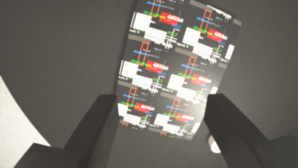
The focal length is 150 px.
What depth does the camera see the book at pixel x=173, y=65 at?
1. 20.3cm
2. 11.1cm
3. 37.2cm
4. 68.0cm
1
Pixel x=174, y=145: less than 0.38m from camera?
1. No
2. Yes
2
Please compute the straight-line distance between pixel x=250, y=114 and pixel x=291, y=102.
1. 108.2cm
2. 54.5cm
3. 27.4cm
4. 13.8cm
4
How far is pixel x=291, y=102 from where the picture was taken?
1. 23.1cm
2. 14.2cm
1
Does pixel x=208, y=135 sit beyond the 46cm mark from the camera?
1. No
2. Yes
1
